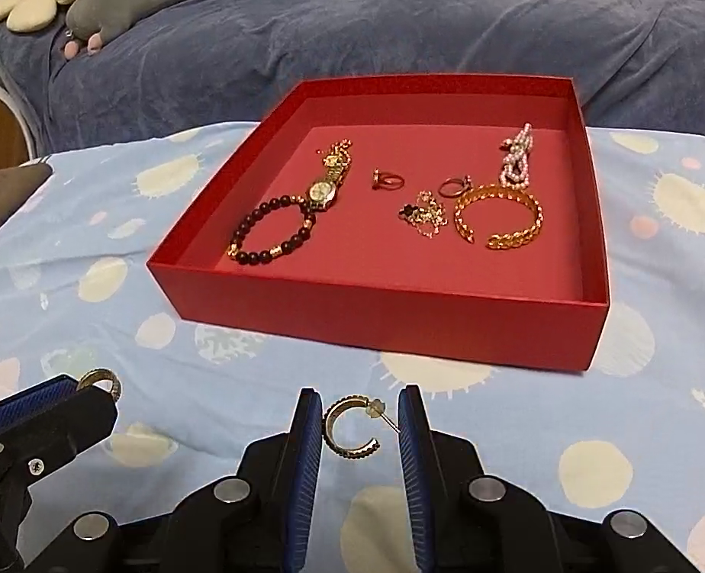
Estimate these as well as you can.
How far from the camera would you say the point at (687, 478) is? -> 159 mm.
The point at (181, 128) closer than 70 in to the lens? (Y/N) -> Y.
